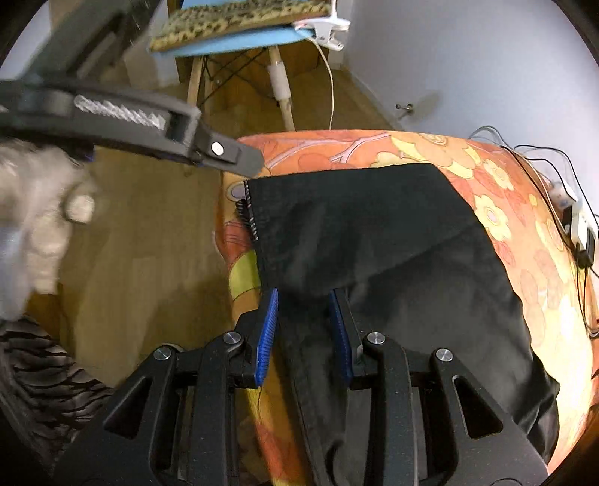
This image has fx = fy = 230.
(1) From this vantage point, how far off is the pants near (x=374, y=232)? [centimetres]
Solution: about 17.2 cm
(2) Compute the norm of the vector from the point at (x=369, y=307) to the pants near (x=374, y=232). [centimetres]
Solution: about 6.0 cm
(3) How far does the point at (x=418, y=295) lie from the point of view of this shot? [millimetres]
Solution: about 146 mm
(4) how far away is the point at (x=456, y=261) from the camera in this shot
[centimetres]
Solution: about 16.4 cm
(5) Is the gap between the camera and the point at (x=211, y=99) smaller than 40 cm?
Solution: nope
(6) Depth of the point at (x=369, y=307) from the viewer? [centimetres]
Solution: about 14.0 cm
